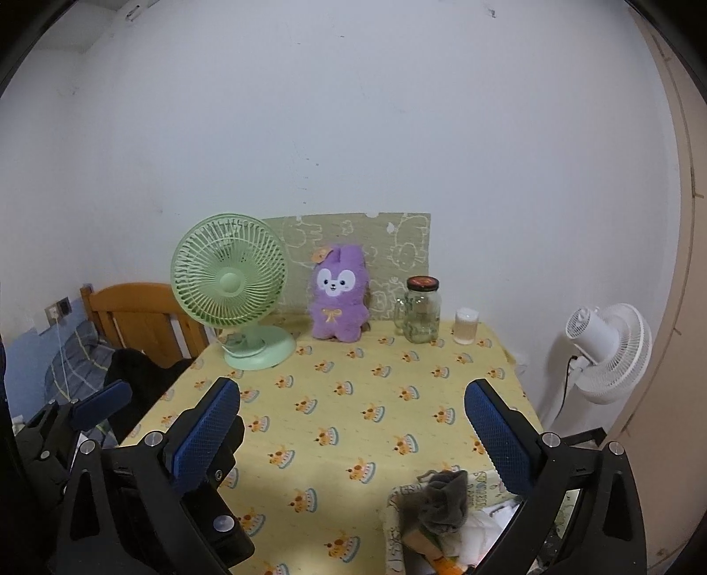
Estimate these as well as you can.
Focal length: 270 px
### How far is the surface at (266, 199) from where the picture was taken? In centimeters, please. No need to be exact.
63 centimeters

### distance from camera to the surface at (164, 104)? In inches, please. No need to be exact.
21 inches

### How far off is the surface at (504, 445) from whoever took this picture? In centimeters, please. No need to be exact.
7 centimeters

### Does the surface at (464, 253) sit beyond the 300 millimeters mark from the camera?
yes

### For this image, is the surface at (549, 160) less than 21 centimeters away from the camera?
no

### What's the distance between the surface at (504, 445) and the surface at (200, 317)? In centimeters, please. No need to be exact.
50 centimeters

